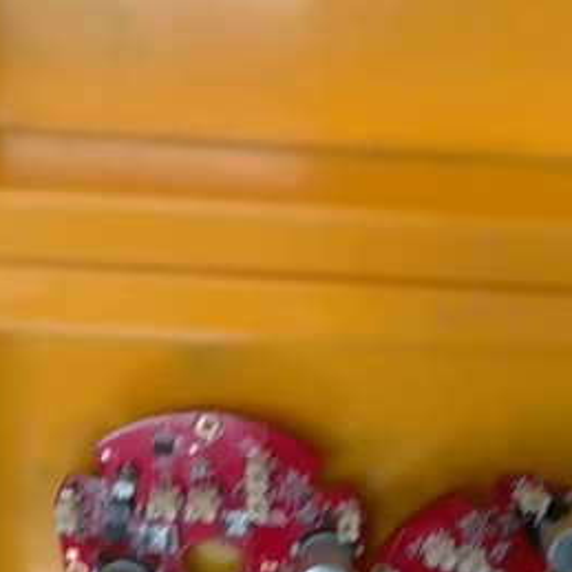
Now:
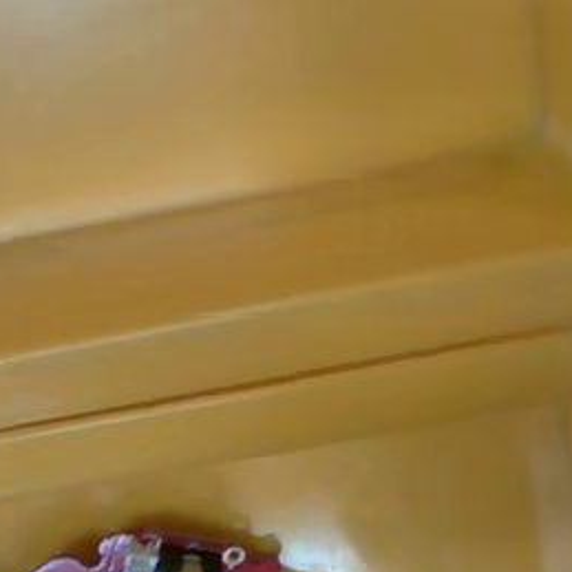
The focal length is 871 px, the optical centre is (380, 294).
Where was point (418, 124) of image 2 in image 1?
out of view
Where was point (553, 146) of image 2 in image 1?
out of view
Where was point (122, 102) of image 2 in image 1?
out of view
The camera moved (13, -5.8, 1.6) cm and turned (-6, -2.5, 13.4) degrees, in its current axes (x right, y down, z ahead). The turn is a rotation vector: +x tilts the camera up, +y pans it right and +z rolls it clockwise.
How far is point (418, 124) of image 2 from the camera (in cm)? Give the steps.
Same point in image 1: out of view, so can't triangulate
Depth: about 21.3 cm
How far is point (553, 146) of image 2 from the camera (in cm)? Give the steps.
Same point in image 1: out of view, so can't triangulate
Depth: about 20.9 cm
